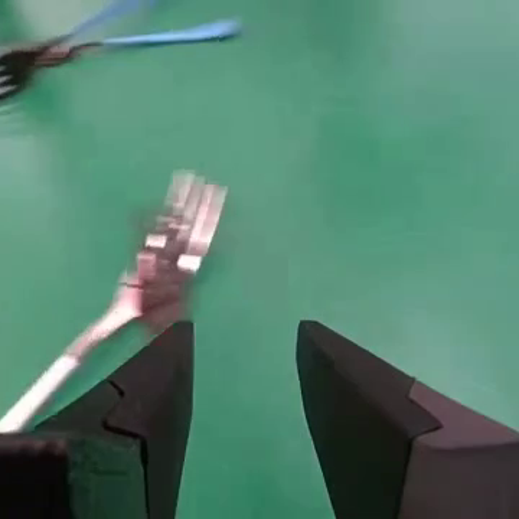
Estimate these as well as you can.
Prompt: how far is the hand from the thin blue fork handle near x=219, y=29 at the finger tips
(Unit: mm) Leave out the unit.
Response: 260

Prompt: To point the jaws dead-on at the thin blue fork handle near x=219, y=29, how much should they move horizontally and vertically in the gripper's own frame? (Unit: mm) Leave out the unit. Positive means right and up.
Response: [1, 91]

